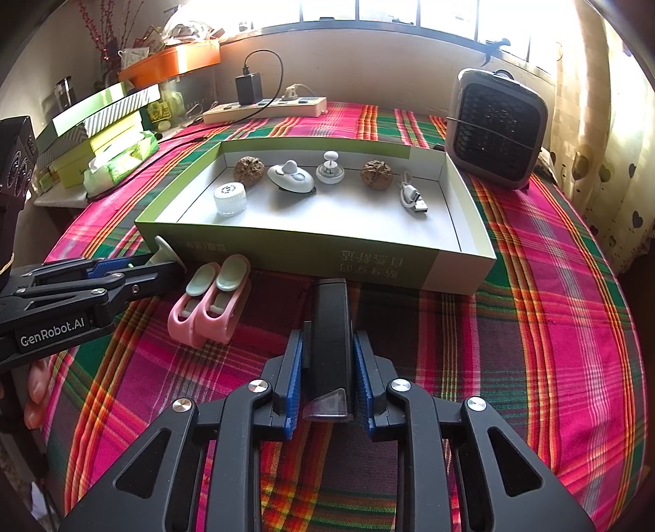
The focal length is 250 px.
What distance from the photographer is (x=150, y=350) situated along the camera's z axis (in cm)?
12.3

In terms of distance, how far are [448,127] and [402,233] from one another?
0.176m

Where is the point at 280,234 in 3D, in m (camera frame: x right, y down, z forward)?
(-0.024, -0.021, 0.130)

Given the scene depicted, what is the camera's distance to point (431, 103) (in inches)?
17.81

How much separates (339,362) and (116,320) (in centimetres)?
16.2

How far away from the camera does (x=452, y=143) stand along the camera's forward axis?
0.773ft

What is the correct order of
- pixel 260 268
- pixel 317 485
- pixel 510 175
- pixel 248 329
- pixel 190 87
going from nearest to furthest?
1. pixel 317 485
2. pixel 248 329
3. pixel 260 268
4. pixel 510 175
5. pixel 190 87

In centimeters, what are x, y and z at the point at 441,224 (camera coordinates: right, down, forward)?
(9.4, -4.1, 18.6)

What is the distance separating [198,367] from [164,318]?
0.046 meters

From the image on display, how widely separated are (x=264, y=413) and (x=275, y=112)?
0.474 metres

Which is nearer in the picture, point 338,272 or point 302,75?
point 338,272

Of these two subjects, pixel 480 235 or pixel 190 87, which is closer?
pixel 480 235

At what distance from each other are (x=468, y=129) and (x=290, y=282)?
0.825 ft

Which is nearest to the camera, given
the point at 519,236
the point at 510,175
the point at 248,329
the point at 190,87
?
the point at 248,329

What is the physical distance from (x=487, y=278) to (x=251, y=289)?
0.524 feet

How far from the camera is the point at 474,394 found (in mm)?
106

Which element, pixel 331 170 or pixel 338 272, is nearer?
pixel 338 272

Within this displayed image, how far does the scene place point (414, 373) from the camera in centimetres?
11.7

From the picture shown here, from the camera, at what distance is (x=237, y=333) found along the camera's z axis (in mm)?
132

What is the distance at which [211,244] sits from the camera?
0.476 ft

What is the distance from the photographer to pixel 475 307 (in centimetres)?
13.9

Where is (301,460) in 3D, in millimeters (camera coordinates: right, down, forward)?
(-11, 84, 91)

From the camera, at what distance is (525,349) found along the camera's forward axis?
0.117 m
